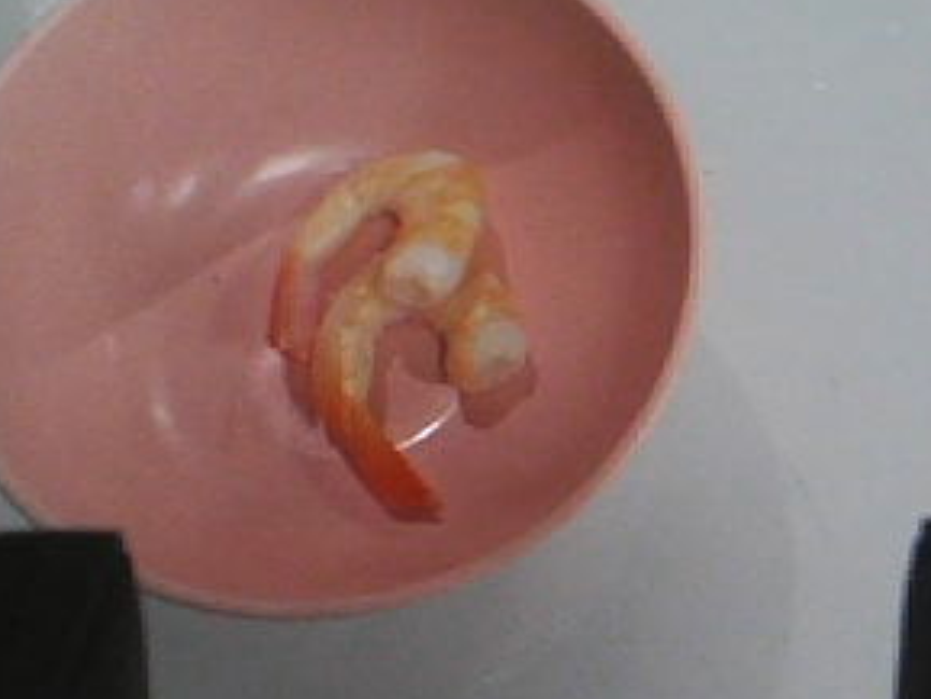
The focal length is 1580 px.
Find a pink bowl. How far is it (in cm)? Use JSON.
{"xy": [153, 143], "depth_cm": 31.9}
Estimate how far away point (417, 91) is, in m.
0.33
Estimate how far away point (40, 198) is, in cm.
29.9
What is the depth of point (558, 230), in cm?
32.1
